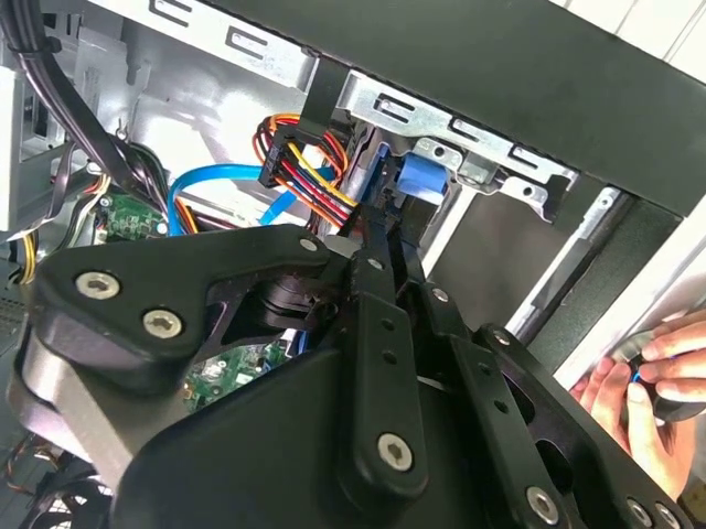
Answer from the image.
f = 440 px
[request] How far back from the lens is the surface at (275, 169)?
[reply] around 15.8 cm
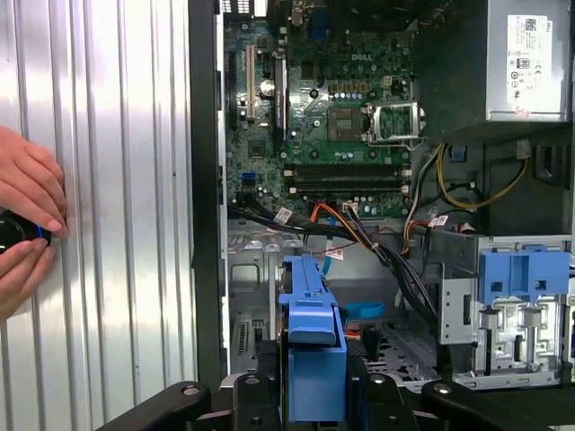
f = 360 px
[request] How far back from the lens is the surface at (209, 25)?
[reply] around 27.4 cm
